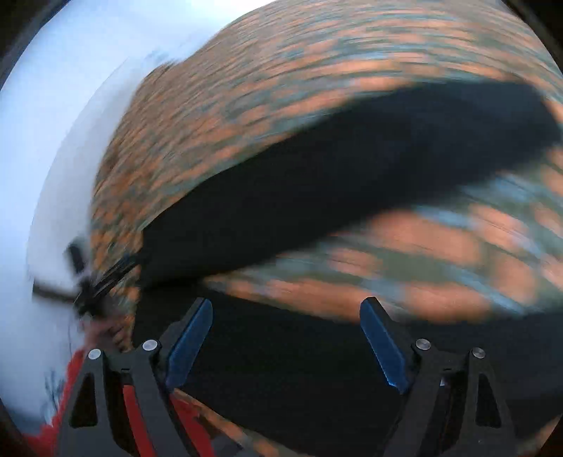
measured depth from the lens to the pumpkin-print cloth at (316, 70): 29.3 cm.
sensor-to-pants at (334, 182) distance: 21.5 cm.
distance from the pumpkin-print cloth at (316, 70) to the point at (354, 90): 11.3 cm.
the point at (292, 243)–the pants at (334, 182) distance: 7.9 cm.
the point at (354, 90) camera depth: 23.9 cm.
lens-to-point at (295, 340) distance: 20.1 cm.
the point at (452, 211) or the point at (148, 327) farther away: The point at (148, 327).
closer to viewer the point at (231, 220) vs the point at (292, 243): The point at (292, 243).
